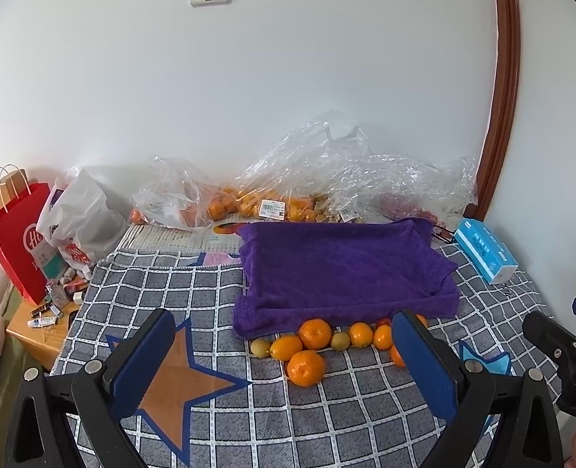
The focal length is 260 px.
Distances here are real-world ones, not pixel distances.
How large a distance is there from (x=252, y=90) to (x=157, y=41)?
25.7 cm

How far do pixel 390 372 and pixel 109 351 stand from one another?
363 mm

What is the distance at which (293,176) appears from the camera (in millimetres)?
535

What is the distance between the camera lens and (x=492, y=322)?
1.070ft

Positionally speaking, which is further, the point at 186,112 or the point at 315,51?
the point at 186,112

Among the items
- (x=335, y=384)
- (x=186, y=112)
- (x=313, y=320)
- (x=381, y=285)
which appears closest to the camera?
(x=335, y=384)

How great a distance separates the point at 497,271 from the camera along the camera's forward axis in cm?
37.9

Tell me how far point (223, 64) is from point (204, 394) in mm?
584

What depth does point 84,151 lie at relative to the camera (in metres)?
0.51

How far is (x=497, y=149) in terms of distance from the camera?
552 mm

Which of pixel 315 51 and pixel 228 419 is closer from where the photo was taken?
pixel 228 419

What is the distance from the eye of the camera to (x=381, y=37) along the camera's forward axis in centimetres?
43.8

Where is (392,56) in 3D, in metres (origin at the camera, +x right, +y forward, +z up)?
(0.243, 0.464, 0.411)

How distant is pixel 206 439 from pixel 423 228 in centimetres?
53.3

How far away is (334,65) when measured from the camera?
476 mm

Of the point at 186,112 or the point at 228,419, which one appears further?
the point at 186,112

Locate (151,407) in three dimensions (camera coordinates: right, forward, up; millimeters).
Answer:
(-150, 210, -191)

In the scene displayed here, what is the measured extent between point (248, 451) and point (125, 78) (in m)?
0.71

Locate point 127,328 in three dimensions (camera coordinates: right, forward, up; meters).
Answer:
(-0.221, 0.292, -0.131)

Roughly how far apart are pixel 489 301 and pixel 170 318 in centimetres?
50.2

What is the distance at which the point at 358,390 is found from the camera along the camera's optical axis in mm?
255

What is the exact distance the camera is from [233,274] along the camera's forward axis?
39.9 cm

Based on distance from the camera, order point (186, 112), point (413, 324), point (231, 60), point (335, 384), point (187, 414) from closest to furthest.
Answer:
point (413, 324), point (187, 414), point (335, 384), point (231, 60), point (186, 112)
